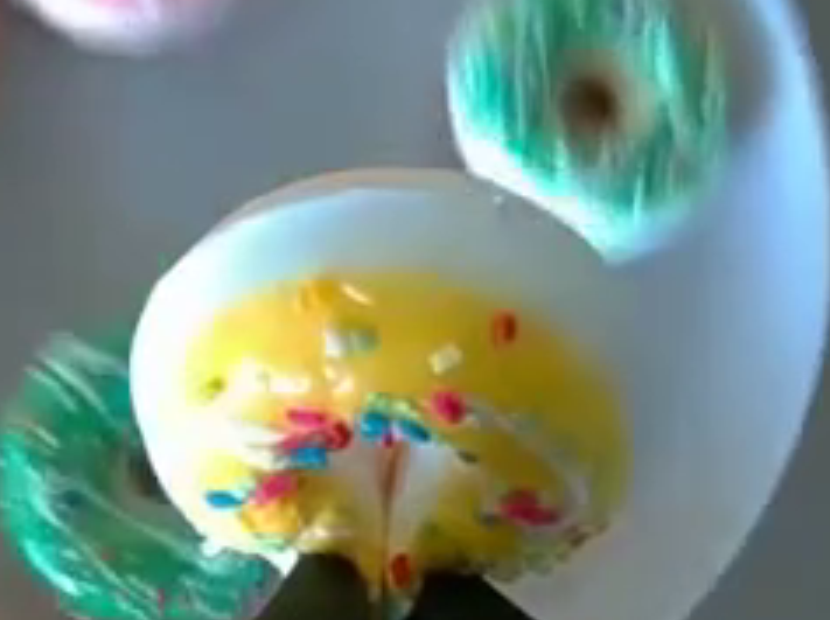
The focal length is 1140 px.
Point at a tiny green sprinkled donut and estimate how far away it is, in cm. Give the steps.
Pixel: (583, 61)
Edge pixels: (468, 14), (717, 170)
Apparent span = √((717 - 468)² + (170 - 14)²) = 294 px
Actual span ≈ 5.4 cm
Distance from the camera = focal length × actual span / apparent span = 1140 × 5.4 / 294 = 20.9 cm
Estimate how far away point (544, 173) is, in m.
0.201
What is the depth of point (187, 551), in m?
0.188
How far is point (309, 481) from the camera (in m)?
0.103
